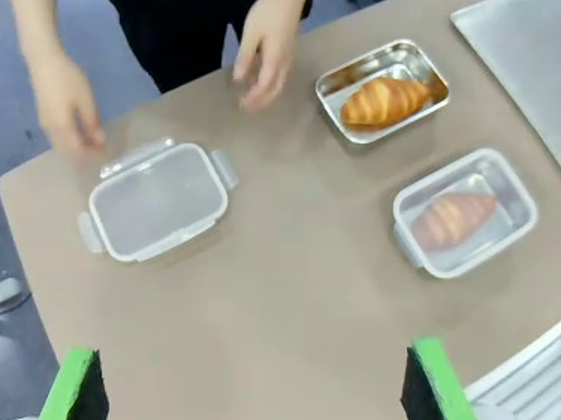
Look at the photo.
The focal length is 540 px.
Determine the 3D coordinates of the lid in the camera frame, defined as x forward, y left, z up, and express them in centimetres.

(76.7, 14.4, 0.8)

